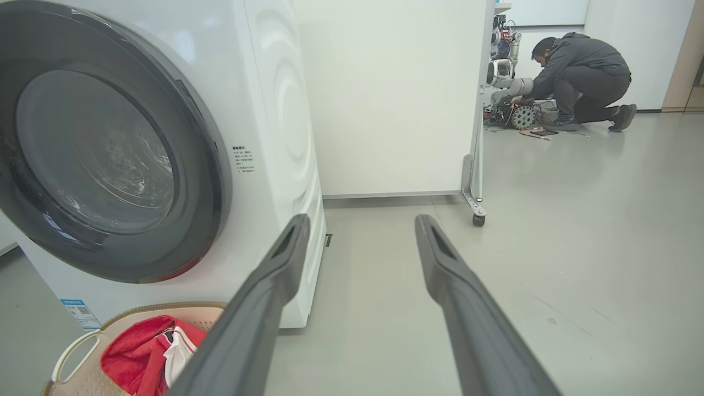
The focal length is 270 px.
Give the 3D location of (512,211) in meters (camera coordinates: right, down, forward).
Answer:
(0.671, -0.039, 1.095)

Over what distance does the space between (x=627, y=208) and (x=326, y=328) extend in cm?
123.5

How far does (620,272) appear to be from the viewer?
28.54 inches

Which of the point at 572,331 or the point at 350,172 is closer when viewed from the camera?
the point at 572,331

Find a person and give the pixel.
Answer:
(582, 71)

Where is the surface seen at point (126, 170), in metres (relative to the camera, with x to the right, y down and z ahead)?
(-0.431, -0.098, 0.512)

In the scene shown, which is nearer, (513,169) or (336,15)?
(336,15)

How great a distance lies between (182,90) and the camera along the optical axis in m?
0.385

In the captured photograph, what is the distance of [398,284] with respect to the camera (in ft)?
2.624

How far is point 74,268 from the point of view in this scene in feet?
1.918

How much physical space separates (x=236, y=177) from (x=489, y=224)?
92.6cm

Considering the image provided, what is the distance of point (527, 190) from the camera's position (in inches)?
48.65

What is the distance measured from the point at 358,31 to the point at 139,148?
732mm

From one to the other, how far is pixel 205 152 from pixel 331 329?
0.500m

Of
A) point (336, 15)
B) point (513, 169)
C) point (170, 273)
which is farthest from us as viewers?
point (513, 169)

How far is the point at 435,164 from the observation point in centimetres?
107.8

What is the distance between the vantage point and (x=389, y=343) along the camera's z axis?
0.630 metres

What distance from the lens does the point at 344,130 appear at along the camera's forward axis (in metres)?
1.031
